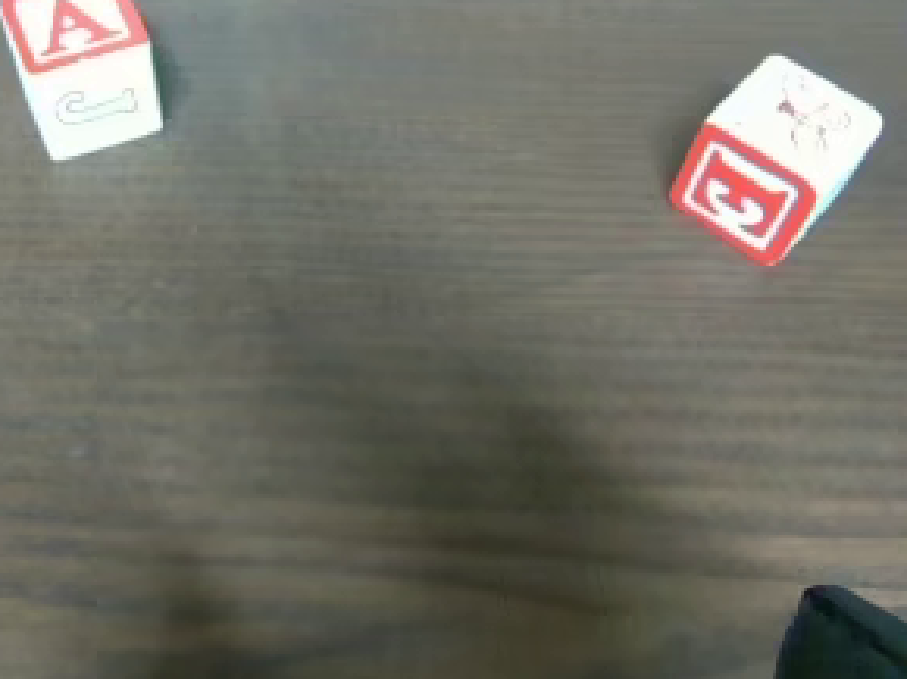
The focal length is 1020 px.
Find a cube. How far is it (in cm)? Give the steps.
Pixel: (786, 136)
Edge pixels: (720, 233), (826, 82)
Apparent span = √((826 − 720)² + (233 − 82)²) = 184 px
Physical span ≈ 4.1 cm
Depth = focal length × physical span ÷ apparent span = 1020 × 4.1 ÷ 184 = 22.7 cm
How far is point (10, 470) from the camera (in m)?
0.208
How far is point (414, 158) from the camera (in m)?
0.256
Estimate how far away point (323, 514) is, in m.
0.204
